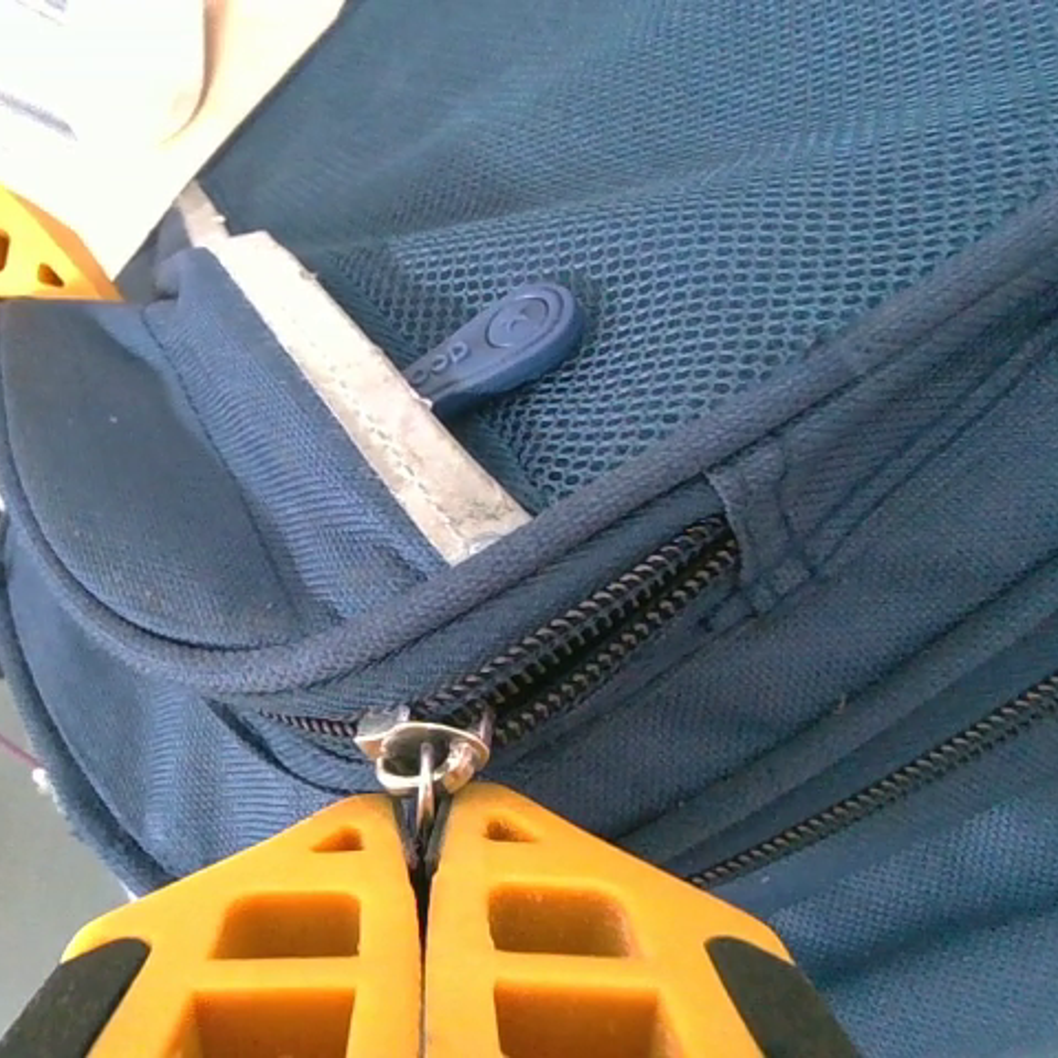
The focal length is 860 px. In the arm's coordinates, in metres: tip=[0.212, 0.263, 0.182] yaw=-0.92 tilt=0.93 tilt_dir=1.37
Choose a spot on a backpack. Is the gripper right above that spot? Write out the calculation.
Backpack: at (783, 600)
Where the gripper would land: (556, 829)
Gap right in the picture: about 0.029 m
Gap up in the picture: about 0.027 m
Picture right, in the arm's axes = (cos(yaw), sin(yaw)) = (cos(-0.92), sin(-0.92)) = (0.606, -0.796)
Picture up, in the arm's axes = (-sin(yaw), cos(yaw)) = (0.796, 0.606)
Move = gap right * picture right + gap up * picture up = 0.029 * (0.606, -0.796) + 0.027 * (0.796, 0.606) = (0.039, -0.007) m
Goal = tip + move = (0.212, 0.263) + (0.039, -0.007) = (0.251, 0.256) m
Distance to move = sqrt(0.039^2 + (-0.007)^2) = 0.040 m
Lined up (within 0.02 m)? 0.040 >= 0.02, so no
